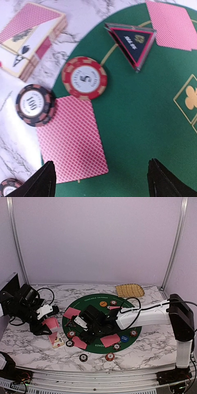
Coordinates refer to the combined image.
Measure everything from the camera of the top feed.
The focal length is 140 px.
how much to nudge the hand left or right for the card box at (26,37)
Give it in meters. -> 0.081 meters left
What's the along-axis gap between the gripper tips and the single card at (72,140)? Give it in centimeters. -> around 4.3 centimeters
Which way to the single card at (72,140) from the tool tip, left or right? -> left
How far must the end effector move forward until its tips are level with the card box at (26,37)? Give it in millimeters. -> around 85 millimeters
